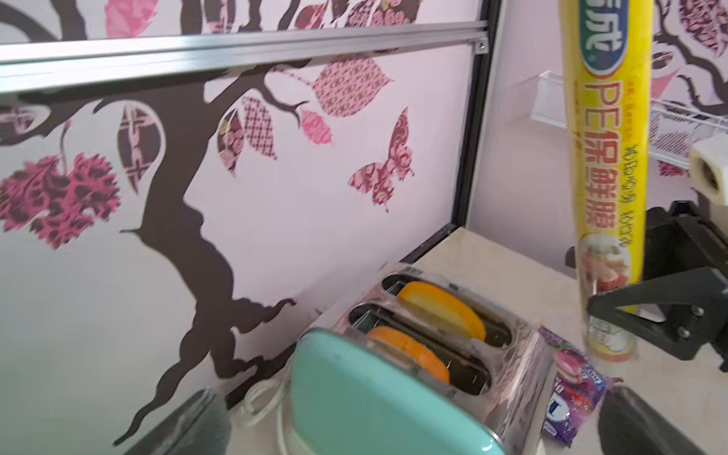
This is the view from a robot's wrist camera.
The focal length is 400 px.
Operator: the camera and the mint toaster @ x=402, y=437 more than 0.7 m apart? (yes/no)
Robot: no
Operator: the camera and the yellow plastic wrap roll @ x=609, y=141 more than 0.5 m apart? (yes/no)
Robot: no
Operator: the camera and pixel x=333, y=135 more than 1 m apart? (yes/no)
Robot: no
